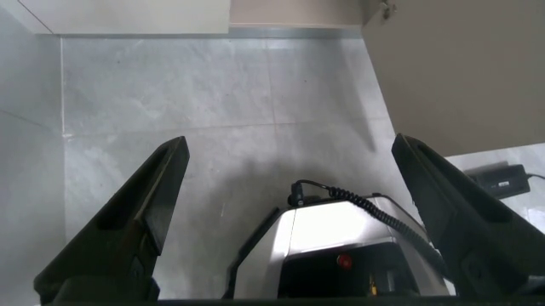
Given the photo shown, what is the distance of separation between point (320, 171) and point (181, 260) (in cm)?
44.8

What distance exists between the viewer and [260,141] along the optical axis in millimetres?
788

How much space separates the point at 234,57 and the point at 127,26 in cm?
28.4

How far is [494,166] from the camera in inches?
36.55

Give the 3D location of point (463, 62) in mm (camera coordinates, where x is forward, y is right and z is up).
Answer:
(513, 360, 174)

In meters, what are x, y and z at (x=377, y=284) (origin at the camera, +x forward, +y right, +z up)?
(0.555, 0.215, -0.259)

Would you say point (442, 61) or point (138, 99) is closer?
point (442, 61)

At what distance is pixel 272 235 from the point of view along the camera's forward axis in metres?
0.526

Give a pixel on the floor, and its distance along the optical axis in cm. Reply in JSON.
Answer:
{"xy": [213, 85], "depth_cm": 77.8}

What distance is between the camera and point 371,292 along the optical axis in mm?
544

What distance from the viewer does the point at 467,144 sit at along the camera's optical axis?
0.551m

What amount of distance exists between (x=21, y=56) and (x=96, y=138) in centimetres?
22.0

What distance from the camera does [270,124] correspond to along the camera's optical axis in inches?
31.49

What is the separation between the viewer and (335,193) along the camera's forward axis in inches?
22.31

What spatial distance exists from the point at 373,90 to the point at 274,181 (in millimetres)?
431

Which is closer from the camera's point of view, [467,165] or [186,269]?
[186,269]

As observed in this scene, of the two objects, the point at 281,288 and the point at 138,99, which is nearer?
the point at 281,288

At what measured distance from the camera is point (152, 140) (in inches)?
28.61
